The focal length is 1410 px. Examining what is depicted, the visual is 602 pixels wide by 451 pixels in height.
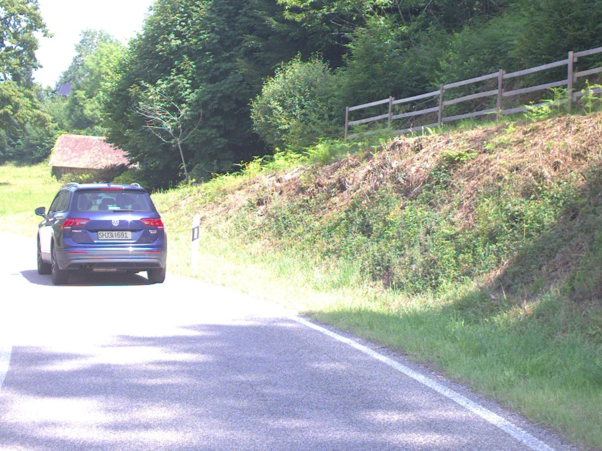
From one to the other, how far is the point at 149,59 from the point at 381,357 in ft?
145

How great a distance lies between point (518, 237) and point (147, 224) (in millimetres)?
5630

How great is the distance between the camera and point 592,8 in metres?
30.5

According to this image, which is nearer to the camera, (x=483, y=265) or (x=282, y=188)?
(x=483, y=265)

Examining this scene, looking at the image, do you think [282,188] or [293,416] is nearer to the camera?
[293,416]

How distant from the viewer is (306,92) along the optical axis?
43.4 metres

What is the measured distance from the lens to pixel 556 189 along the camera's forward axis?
20.4m

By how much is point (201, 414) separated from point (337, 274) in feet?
50.8

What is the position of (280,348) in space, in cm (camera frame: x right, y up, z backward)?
(-20, -119, -1369)

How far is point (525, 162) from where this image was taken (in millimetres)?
22465

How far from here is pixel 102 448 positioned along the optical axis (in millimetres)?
8404

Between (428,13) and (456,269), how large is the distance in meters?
28.9

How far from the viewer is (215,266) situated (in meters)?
25.8

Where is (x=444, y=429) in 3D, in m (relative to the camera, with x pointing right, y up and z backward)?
(0.92, -1.30, -9.06)

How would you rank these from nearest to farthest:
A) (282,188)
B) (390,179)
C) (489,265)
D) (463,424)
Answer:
(463,424) < (489,265) < (390,179) < (282,188)

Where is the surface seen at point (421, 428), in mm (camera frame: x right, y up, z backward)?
(771, -1293, -9028)

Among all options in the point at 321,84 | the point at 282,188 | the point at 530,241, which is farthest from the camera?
the point at 321,84

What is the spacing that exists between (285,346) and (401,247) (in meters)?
10.4

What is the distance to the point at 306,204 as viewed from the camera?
105 ft

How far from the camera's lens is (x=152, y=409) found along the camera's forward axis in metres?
9.95

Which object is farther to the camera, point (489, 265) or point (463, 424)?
point (489, 265)

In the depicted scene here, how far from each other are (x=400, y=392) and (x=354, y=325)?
16.2ft

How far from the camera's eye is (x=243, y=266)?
25992 mm
